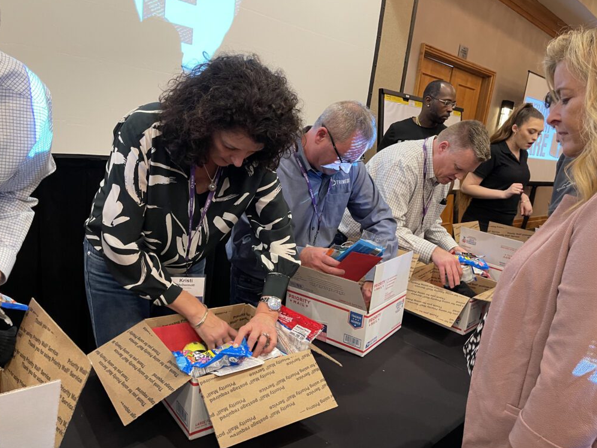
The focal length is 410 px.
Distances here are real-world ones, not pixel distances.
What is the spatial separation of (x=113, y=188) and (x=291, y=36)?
1.79 m

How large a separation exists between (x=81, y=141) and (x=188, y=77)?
3.41 feet

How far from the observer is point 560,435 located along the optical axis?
594 millimetres

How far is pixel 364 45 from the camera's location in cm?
287

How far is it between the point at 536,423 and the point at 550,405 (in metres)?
0.04

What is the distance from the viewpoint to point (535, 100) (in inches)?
219

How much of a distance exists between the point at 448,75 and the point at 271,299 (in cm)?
449

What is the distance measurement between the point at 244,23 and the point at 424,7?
2584 millimetres

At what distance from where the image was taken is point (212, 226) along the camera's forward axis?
1.10 metres

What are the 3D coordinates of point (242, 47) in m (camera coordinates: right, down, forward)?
(-0.29, -0.92, 2.15)

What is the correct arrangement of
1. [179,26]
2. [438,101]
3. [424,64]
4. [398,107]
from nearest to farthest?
[179,26] → [438,101] → [398,107] → [424,64]

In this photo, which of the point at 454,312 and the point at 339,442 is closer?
the point at 339,442

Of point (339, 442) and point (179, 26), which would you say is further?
point (179, 26)

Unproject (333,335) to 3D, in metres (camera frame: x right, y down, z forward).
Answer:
(0.10, 0.32, 1.19)

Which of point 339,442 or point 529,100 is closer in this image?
point 339,442

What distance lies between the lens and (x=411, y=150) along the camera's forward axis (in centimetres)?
177

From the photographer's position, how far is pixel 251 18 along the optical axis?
2144 mm

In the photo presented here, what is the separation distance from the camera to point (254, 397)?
78 centimetres

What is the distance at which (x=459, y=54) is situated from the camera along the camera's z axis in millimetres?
4628

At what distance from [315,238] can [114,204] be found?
0.84 metres

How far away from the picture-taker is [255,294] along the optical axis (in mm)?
1523

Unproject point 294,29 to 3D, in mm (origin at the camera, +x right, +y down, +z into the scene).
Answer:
(-20, -1114, 2364)

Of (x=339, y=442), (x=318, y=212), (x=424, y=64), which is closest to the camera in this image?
(x=339, y=442)
